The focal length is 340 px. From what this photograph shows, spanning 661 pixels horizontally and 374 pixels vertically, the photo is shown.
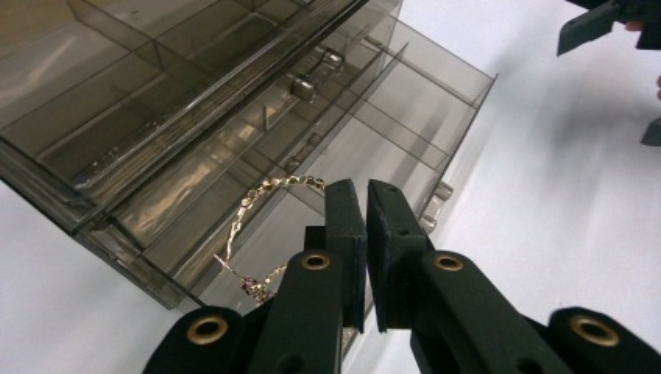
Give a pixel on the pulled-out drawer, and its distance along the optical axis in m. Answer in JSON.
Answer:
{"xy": [437, 127], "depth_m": 0.279}

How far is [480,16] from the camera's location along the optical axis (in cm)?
36.8

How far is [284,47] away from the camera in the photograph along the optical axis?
0.143m

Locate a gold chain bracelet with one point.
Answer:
[258, 226]

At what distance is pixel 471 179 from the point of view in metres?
0.256

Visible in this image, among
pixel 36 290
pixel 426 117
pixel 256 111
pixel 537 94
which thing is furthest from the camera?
pixel 537 94

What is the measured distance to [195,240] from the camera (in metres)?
0.161

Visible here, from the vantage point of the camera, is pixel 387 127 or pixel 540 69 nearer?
pixel 387 127

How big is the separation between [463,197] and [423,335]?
0.192m

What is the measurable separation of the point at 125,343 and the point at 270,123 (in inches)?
5.32

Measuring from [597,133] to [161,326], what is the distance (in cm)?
37.2

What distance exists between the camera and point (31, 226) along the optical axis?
7.65 inches

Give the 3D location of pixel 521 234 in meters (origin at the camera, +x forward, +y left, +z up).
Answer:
(0.238, -0.135, -0.033)

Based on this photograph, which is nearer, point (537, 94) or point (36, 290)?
point (36, 290)

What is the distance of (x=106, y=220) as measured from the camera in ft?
0.334

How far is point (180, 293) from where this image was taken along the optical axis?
0.577 ft

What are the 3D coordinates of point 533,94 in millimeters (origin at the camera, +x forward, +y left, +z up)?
(316, -191, 87)

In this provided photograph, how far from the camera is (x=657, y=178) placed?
28.3 centimetres

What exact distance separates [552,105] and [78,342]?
1.291ft
